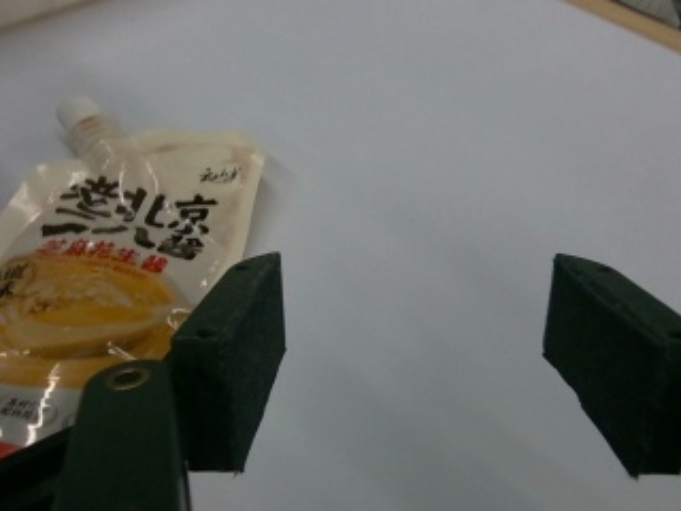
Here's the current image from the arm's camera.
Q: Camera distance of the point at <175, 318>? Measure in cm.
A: 15.8
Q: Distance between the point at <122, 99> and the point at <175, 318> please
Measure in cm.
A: 13.8
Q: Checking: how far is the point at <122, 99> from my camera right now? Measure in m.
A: 0.238
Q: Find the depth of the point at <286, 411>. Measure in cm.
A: 15.4
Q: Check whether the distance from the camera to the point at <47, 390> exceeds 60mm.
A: Yes
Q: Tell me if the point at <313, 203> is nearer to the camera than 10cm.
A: No
